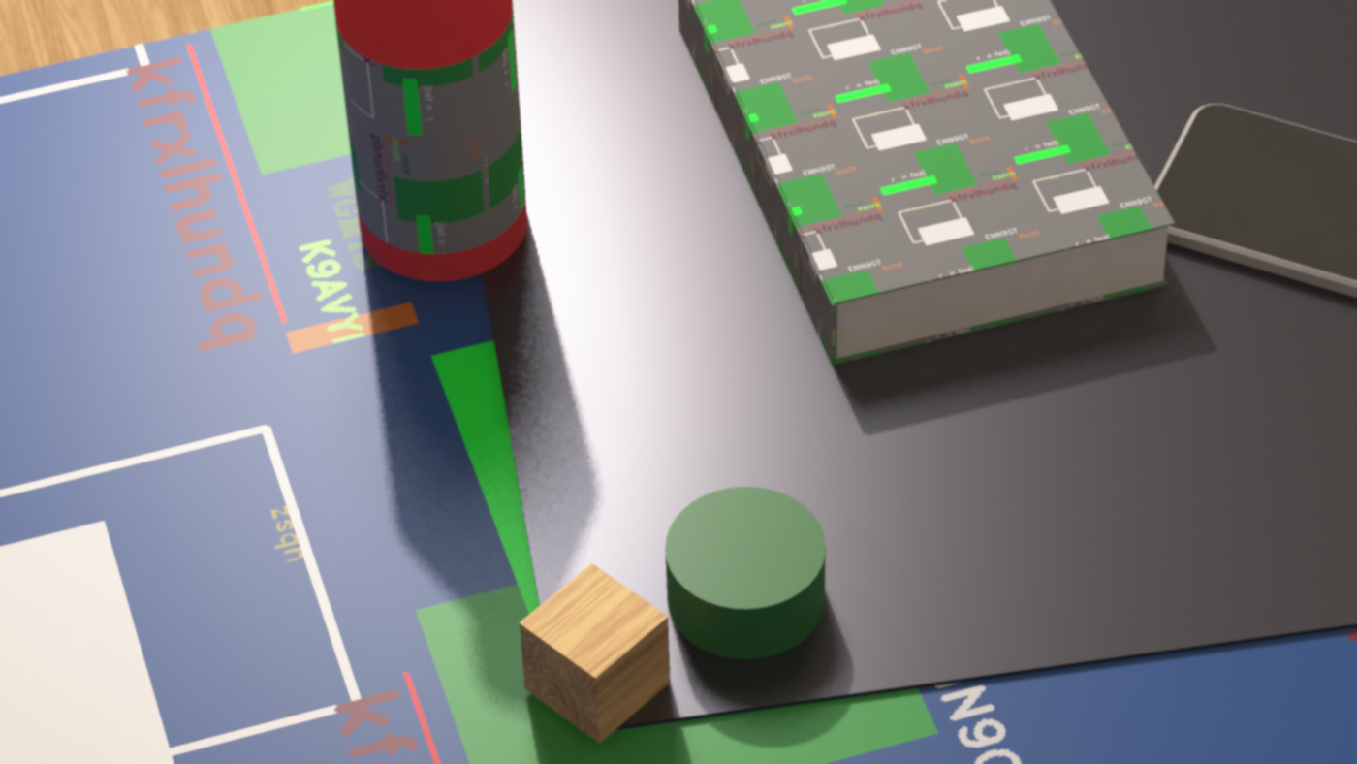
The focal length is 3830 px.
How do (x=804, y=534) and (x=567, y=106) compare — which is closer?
(x=804, y=534)

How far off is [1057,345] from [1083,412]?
3.5 cm

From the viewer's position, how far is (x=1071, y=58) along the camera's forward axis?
1.502 meters

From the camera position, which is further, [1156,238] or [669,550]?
[1156,238]

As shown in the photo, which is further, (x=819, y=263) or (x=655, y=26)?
(x=655, y=26)

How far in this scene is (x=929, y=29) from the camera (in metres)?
1.515

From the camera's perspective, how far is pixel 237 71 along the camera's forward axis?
1560 mm

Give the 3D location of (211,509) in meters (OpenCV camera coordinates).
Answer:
(-0.170, 0.047, 1.399)

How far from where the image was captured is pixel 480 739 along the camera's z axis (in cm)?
132.4

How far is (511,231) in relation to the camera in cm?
147.4

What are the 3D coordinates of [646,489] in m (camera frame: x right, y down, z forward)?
(-0.012, 0.039, 1.398)

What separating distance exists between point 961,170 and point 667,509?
0.183 m

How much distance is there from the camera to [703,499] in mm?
1357

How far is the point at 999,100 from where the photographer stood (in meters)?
1.486

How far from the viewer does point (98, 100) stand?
155.0 cm

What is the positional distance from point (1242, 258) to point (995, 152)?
10.2cm

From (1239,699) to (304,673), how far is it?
0.326m
